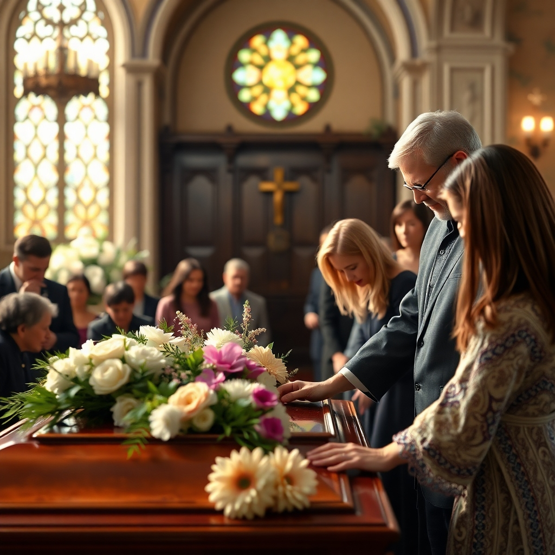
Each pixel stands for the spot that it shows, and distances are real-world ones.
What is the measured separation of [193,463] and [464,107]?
777 cm

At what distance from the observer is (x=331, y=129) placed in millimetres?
9586

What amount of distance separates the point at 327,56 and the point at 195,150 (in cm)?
220

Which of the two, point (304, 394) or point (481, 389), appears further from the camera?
point (304, 394)

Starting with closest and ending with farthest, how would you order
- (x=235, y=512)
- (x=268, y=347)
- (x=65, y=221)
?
(x=235, y=512) < (x=268, y=347) < (x=65, y=221)

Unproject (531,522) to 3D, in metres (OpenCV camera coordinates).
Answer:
(0.56, 0.54, 1.59)

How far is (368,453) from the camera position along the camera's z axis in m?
1.58

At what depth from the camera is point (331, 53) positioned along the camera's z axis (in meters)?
9.68

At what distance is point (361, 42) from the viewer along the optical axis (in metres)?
9.61

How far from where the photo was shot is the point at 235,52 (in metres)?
9.66

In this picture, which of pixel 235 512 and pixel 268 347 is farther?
pixel 268 347

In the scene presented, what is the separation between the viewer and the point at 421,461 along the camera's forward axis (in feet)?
5.03

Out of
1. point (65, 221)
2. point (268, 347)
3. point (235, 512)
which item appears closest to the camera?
point (235, 512)

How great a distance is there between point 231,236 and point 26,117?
3051 mm

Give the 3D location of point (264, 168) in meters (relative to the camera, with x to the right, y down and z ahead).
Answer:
(-0.18, -1.45, 9.55)

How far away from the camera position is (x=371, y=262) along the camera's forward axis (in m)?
3.28

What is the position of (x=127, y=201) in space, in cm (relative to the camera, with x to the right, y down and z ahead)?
(-185, -93, 881)

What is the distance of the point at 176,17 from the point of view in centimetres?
923

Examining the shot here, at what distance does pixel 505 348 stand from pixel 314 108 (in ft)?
28.0

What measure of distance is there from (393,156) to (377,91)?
7735 mm

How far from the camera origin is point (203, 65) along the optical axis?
959 centimetres

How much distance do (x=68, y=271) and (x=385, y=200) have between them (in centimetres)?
454

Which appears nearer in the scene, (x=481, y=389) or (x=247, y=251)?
(x=481, y=389)
